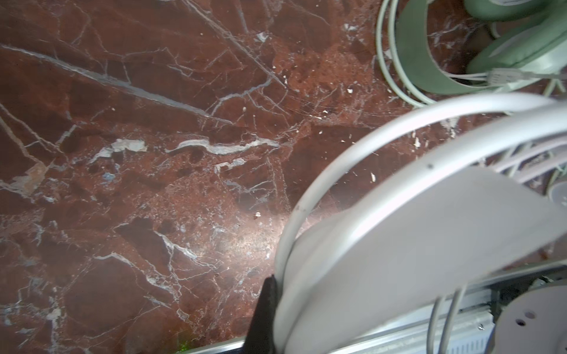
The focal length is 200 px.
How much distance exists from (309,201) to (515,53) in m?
0.326

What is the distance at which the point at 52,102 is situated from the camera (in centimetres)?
19.2

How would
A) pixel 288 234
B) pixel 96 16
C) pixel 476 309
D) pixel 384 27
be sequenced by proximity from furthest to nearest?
pixel 476 309 → pixel 384 27 → pixel 96 16 → pixel 288 234

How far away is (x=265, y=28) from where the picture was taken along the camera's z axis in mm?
229

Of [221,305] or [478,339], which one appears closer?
[221,305]

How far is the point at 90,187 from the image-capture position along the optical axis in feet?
0.674

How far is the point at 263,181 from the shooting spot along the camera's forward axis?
0.805 feet

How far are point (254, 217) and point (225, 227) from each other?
3.6 cm

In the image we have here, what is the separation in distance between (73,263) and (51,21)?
0.224 meters

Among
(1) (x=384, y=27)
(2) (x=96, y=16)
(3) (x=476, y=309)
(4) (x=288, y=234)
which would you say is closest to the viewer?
(4) (x=288, y=234)

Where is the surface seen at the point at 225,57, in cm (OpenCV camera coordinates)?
(-6.6, -12.5, 22.2)

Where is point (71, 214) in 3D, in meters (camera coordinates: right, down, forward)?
(-0.219, 0.037, 0.204)

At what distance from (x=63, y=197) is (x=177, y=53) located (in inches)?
7.11

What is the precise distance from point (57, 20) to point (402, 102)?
1.290ft

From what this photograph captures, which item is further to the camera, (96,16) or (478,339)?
(478,339)

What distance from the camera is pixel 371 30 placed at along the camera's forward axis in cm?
25.8

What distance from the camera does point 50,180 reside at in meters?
0.197

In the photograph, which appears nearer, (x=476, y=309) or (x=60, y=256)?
(x=60, y=256)

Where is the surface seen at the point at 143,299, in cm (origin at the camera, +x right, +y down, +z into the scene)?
(-16.1, 13.1, 22.8)

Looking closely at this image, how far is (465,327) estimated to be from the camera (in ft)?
1.129

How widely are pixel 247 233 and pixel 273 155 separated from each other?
0.313 ft

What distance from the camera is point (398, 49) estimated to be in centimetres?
26.4

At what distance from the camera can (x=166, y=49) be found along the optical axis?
0.209 meters
